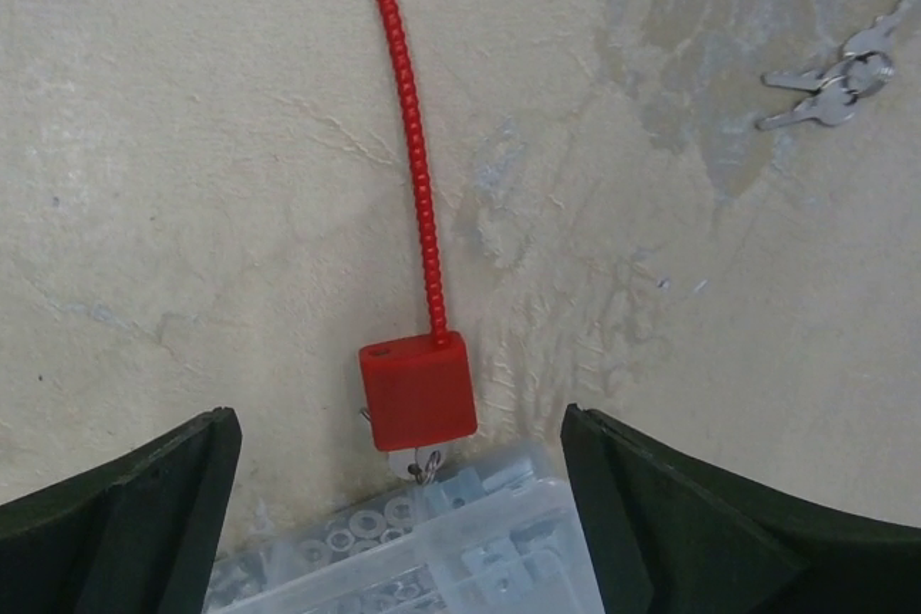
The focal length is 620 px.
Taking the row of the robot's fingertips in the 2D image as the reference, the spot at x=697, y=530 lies below it.
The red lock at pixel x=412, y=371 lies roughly 4.1 cm from the fingertips.
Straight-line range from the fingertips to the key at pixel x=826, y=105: 16.3 cm.
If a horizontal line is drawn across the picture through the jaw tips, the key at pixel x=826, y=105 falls above it.
